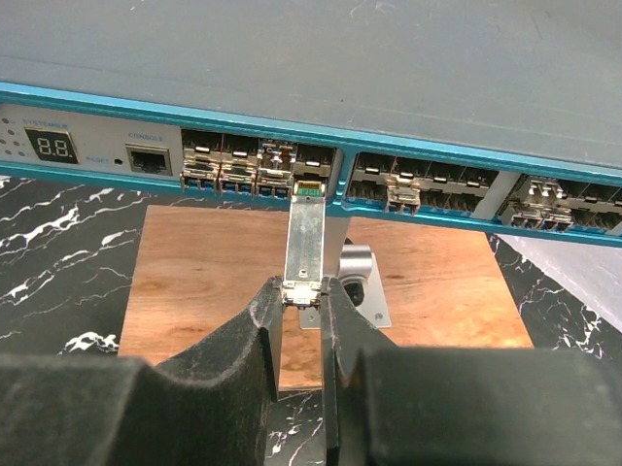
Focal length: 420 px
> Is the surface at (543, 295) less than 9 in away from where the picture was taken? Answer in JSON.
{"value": false}
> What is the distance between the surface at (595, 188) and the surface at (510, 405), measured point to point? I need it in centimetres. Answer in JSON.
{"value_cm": 18.2}
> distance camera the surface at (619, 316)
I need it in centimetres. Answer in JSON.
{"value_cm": 51.9}
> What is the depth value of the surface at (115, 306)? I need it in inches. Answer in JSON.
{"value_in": 16.9}
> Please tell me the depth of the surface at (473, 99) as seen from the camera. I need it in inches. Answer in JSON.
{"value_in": 7.1}
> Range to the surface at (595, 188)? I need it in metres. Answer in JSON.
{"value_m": 0.175}
